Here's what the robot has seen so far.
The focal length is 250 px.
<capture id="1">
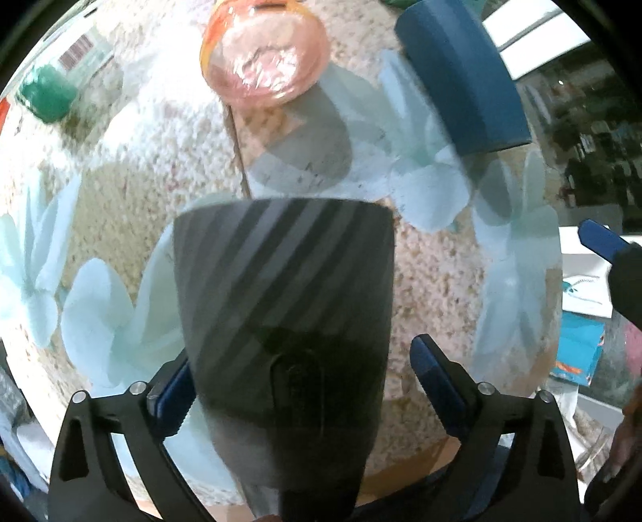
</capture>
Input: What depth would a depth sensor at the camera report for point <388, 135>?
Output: I'd estimate 135 mm.
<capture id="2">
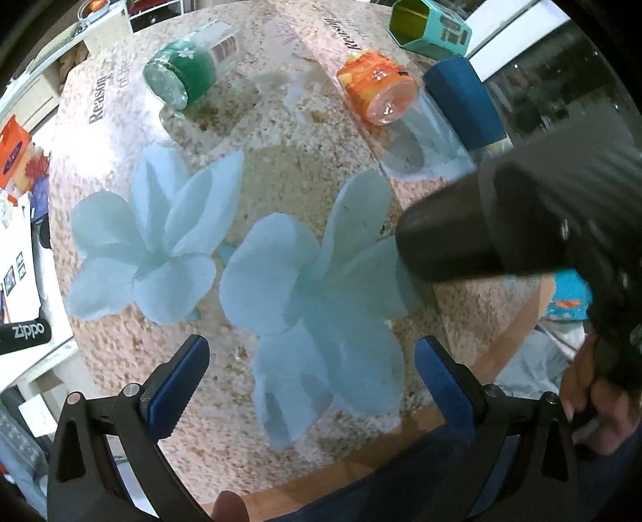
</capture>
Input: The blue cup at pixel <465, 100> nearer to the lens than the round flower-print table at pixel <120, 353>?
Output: no
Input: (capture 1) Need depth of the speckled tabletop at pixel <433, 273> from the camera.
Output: 145 mm from the camera.
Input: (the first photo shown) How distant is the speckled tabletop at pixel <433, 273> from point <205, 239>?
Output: It's about 138 mm.
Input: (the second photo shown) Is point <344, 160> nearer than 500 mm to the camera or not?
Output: yes
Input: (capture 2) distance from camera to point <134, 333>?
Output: 148 mm from the camera.
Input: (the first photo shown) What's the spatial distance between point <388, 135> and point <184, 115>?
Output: Best guess: 126 mm.
